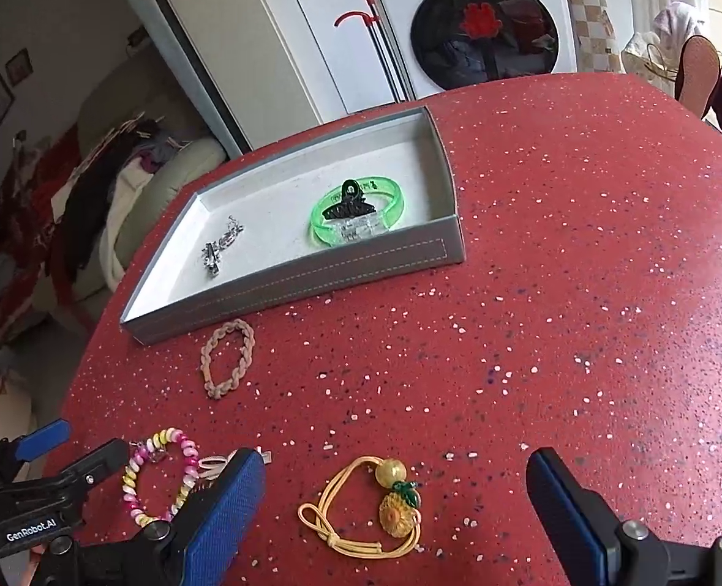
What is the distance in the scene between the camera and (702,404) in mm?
114

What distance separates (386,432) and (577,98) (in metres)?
0.430

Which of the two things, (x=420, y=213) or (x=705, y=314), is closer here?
(x=705, y=314)

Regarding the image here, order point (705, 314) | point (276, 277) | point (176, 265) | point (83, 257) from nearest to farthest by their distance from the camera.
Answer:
point (705, 314), point (276, 277), point (176, 265), point (83, 257)

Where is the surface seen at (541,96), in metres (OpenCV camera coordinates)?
(0.209, -0.251, 0.378)

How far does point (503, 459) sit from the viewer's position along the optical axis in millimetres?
141

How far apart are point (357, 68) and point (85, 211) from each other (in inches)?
41.02

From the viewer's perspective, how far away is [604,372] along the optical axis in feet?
0.485

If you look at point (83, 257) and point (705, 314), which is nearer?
point (705, 314)

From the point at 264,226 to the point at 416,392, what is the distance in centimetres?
23.5

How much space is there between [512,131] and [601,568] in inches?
14.60

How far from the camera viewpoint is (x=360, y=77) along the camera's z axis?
4.027 feet

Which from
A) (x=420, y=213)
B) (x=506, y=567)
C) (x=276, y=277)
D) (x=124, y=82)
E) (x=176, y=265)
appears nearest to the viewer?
(x=506, y=567)

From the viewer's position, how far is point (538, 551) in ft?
0.355

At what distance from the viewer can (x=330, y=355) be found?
0.711ft

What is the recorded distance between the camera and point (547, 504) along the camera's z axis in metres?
0.082

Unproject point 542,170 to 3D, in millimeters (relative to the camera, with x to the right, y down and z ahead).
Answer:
(143, -104, 269)

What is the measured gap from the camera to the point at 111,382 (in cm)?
30.2

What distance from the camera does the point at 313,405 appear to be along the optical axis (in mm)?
197

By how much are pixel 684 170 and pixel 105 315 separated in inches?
25.24

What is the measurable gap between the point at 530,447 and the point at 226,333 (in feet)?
0.710

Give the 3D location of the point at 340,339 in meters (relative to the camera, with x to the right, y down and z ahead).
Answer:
(-0.012, 0.027, 0.222)

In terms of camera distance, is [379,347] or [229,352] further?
[229,352]
